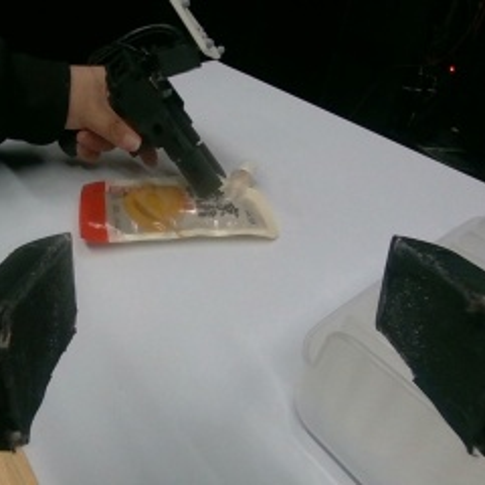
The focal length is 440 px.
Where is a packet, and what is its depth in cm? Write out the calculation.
Location: (146, 209)
Edges: (79, 210), (264, 203)
Apparent size = sqrt((264 - 79)**2 + (210 - 203)**2) = 185 px
Physical size ~ 16.4 cm
Distance from the camera = focal length * physical size / apparent size = 440 * 16.4 / 185 = 39.0 cm
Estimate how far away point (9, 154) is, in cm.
45.6
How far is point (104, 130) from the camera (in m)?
0.391
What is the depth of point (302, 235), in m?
0.377
